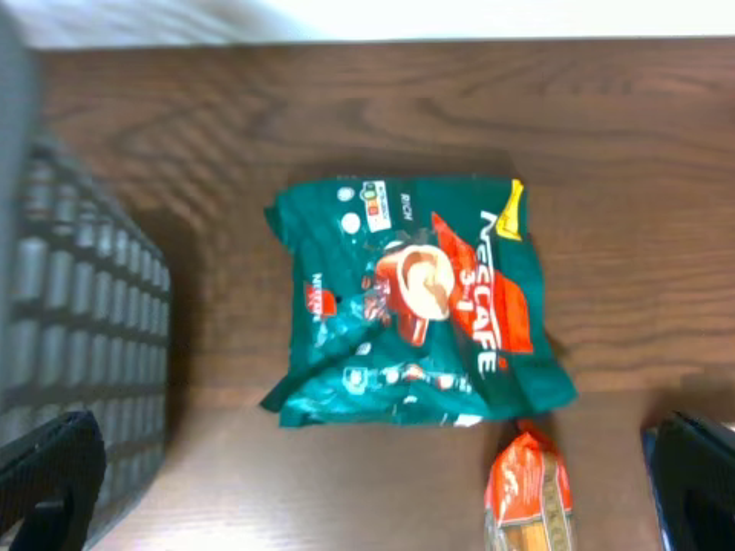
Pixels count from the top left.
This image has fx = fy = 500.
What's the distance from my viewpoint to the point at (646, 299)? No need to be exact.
44 cm
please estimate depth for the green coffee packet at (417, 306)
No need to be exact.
35 cm
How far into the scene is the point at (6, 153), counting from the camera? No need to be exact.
18 cm
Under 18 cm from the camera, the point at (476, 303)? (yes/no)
no
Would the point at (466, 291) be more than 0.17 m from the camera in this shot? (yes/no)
yes
